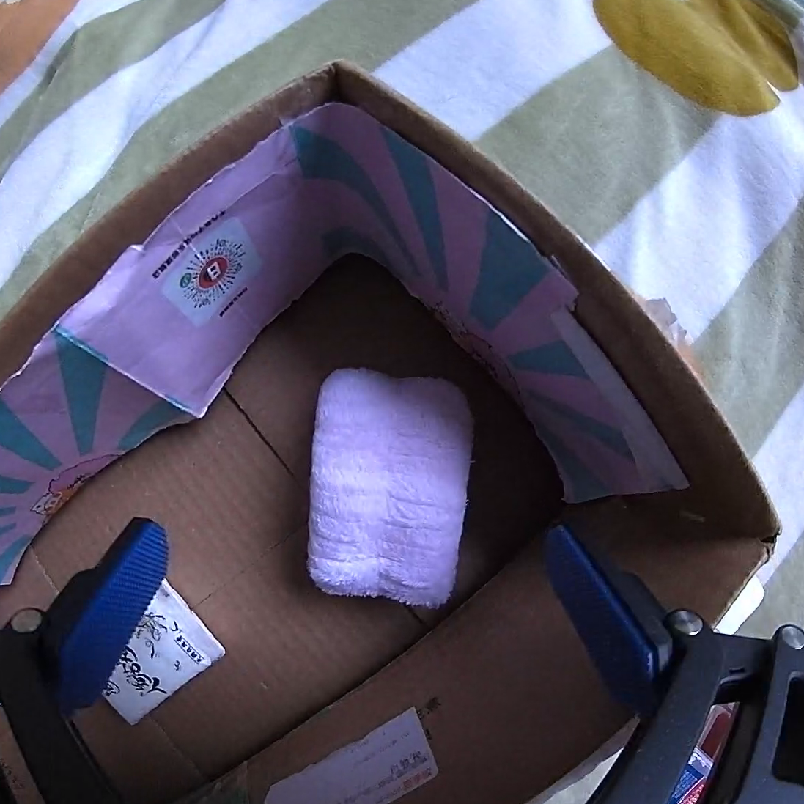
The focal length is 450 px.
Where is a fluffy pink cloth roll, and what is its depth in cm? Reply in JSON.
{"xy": [391, 444], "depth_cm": 13.9}
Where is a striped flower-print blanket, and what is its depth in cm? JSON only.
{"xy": [8, 152], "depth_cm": 21.0}
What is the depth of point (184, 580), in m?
0.172
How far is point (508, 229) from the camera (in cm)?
9.1
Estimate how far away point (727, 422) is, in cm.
7.4
